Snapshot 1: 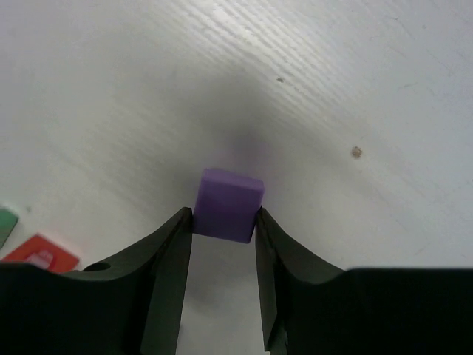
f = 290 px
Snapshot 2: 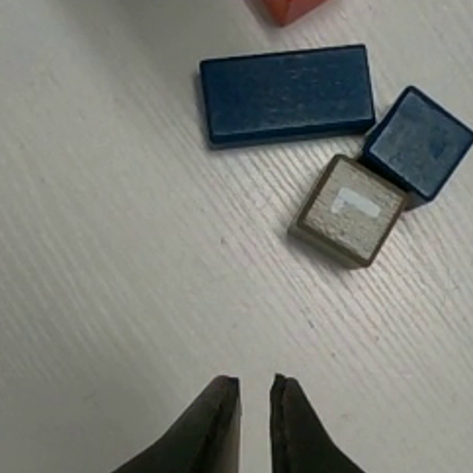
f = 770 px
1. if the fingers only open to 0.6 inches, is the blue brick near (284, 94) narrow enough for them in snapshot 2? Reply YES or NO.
NO
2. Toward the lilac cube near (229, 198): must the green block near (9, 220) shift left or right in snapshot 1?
right
